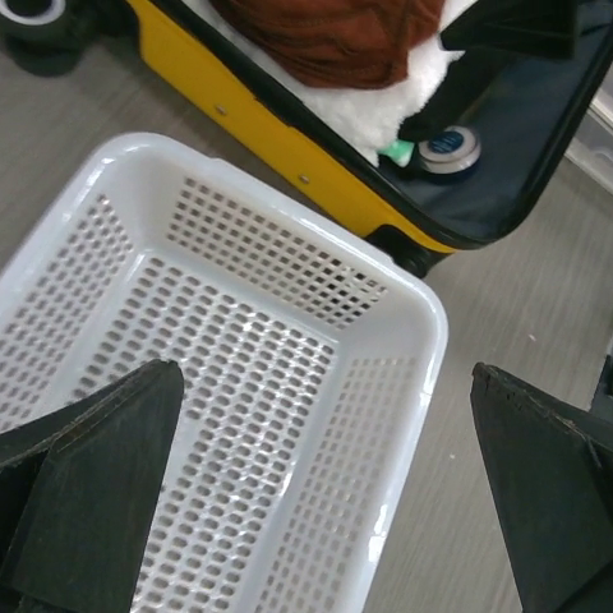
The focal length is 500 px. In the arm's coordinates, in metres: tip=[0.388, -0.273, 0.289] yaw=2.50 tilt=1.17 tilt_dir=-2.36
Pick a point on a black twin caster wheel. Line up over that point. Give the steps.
Black twin caster wheel: at (49, 32)
Going straight down, the gripper lands at: (212, 418)
Offset right in the image ~ -0.143 m
Offset up in the image ~ 0.274 m
Image right, in the arm's axes = (cos(yaw), sin(yaw)) = (cos(2.50), sin(2.50)) = (-0.801, 0.598)
Image up, in the arm's axes = (-sin(yaw), cos(yaw)) = (-0.598, -0.801)
Move = offset right * image right + offset up * image up = -0.143 * (-0.801, 0.598) + 0.274 * (-0.598, -0.801) = (-0.049, -0.305) m
Target = tip + move = (0.388, -0.273) + (-0.049, -0.305) = (0.339, -0.578) m
Distance to move = sqrt((-0.049)**2 + (-0.305)**2) = 0.309 m
Lined up before the move (within 0.02 m)? 0.309 >= 0.02, so no
